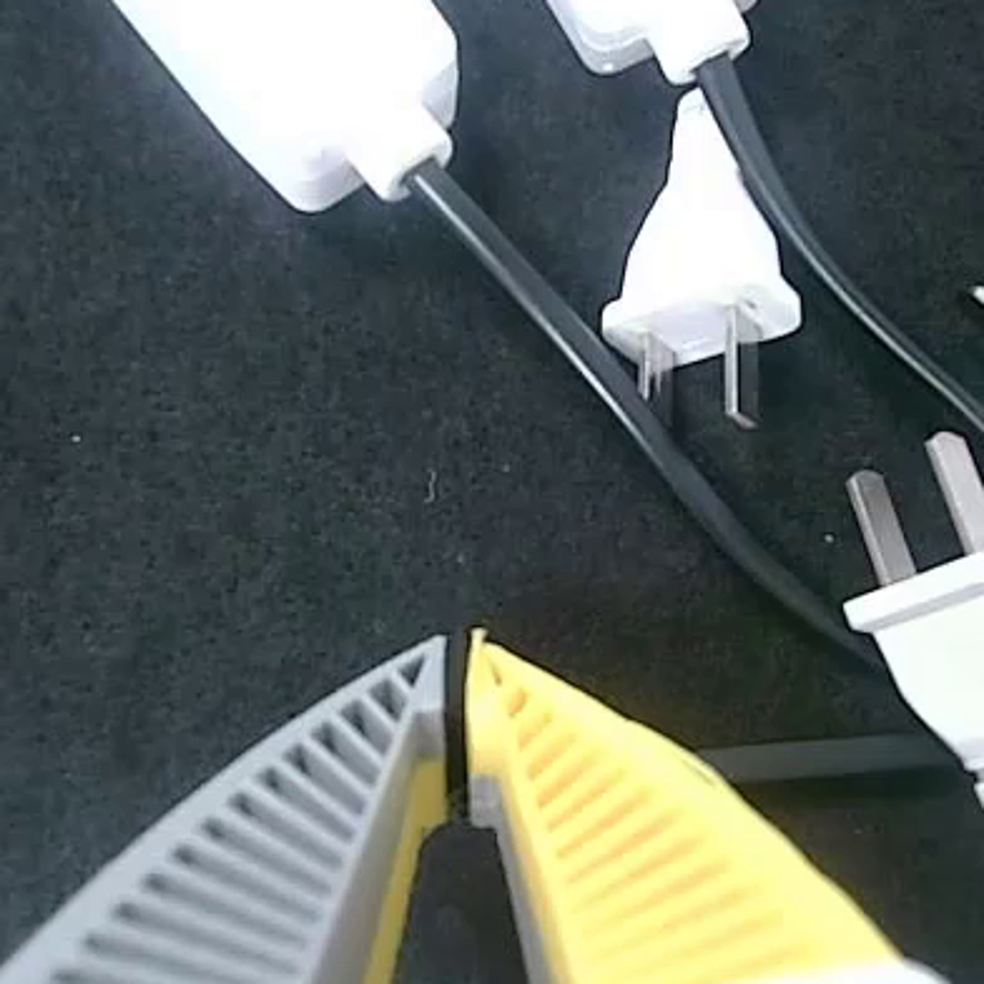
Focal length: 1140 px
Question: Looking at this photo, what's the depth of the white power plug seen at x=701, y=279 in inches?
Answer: 5.7

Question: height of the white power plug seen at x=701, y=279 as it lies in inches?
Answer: 0.6

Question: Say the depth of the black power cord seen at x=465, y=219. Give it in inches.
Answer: 5.7

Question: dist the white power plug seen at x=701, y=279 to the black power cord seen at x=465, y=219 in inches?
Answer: 1.2

